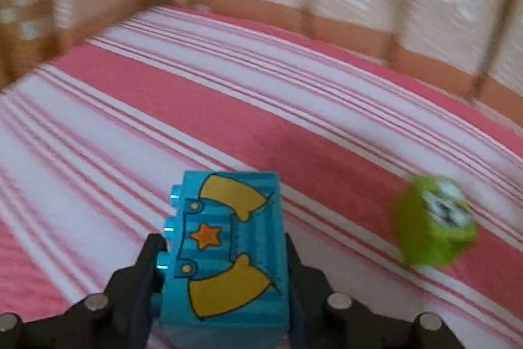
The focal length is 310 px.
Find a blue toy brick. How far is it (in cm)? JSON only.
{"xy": [227, 264], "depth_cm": 9.5}
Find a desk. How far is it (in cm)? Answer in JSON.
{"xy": [33, 223], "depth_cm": 15.2}
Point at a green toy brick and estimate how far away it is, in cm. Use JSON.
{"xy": [435, 223], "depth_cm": 11.7}
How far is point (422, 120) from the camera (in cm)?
22.0
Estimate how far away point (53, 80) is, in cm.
25.6
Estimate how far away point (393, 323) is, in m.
0.070
